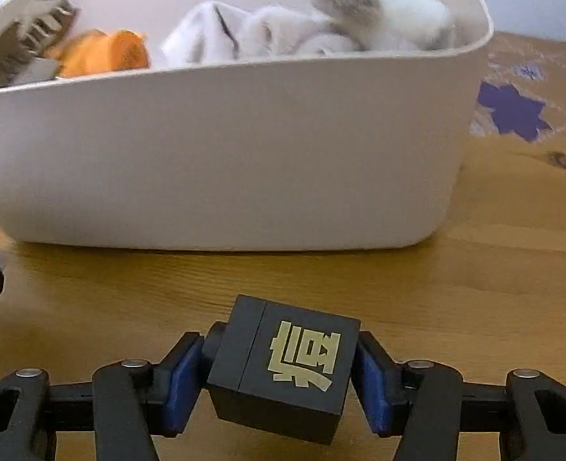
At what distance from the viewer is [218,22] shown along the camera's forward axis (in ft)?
0.71

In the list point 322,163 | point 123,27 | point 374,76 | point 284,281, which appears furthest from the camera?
point 123,27

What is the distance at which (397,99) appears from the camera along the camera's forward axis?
0.537ft

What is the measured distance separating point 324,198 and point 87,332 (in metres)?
0.13

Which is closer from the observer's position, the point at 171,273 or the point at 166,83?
the point at 166,83

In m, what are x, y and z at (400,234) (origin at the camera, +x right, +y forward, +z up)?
(0.057, 0.228, -0.002)

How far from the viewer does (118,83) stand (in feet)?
0.52

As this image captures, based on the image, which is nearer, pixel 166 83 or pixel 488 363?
pixel 166 83

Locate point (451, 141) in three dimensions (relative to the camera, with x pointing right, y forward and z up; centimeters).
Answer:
(6.9, 18.7, 3.6)

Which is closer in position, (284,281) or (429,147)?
(429,147)

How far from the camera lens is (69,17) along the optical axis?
23.1cm

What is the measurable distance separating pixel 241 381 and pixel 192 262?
0.14m

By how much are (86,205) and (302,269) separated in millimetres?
111

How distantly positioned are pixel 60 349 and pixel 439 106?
0.654ft

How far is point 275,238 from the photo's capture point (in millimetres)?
232

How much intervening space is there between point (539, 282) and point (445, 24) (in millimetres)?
136

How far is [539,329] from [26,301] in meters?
0.26

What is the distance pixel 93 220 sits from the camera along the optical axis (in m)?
0.23

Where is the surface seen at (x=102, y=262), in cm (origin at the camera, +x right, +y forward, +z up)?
(-9.8, 24.9, -1.7)

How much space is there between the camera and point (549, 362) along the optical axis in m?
0.19

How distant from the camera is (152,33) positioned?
34.1 cm

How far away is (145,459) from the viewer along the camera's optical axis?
0.06 m

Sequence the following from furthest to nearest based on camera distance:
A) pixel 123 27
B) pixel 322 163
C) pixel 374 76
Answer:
pixel 123 27, pixel 322 163, pixel 374 76
